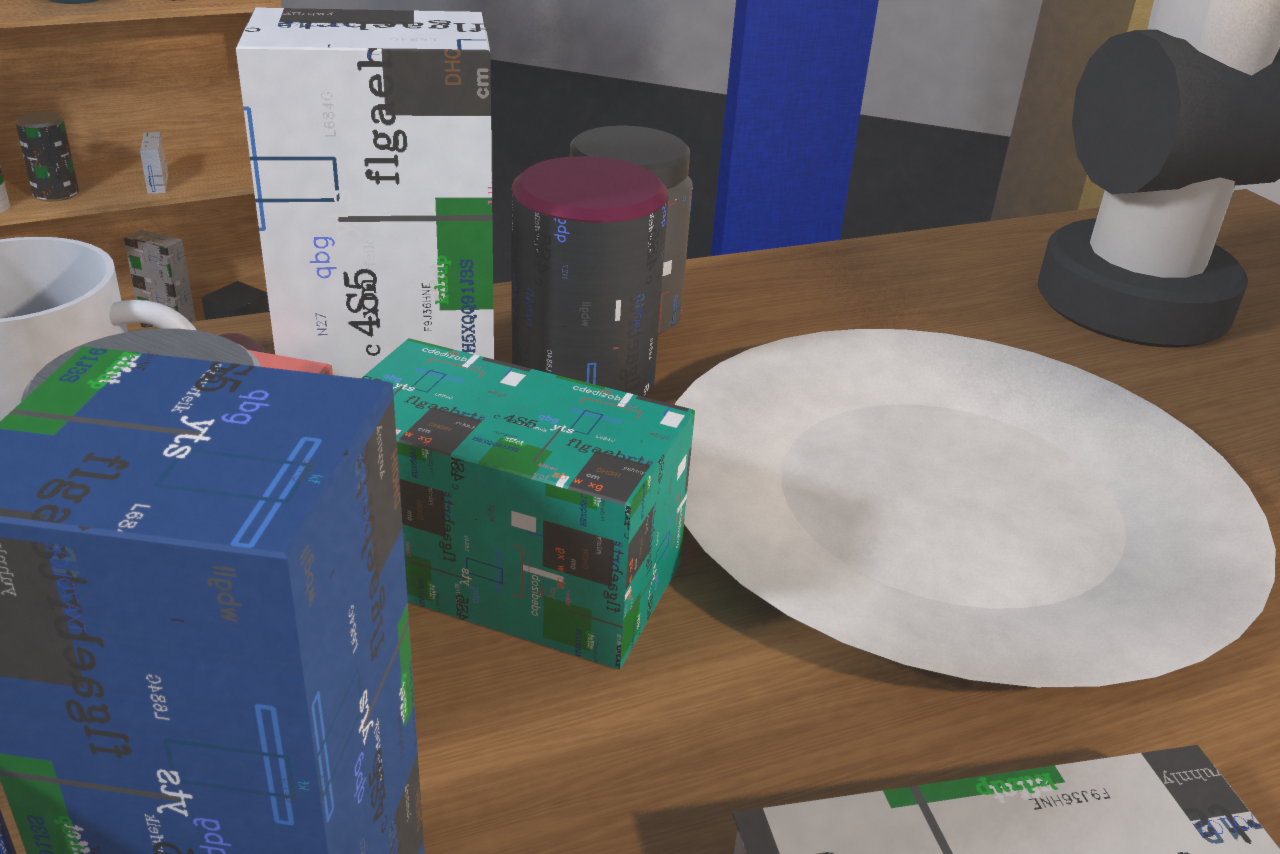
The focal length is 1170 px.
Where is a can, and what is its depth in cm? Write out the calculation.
Position in the image: (588, 270)
Edge pixels: (512, 268), (661, 279)
Size in pixels = sqrt((661 - 512)^2 + (279 - 268)^2) = 149 px
True size: about 7.1 cm
Depth = focal length * true size / size in pixels = 1170 * 7.1 / 149 = 55.8 cm
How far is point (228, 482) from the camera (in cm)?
21.9
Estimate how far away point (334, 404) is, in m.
0.244
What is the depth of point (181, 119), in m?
1.977
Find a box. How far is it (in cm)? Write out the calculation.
Position in the image: (371, 179)
Edge pixels: (255, 193), (491, 190)
Size in pixels = sqrt((491 - 255)^2 + (193 - 190)^2) = 236 px
True size: about 9.8 cm
Depth = focal length * true size / size in pixels = 1170 * 9.8 / 236 = 48.6 cm
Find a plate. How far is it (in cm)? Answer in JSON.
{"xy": [972, 508], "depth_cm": 52.9}
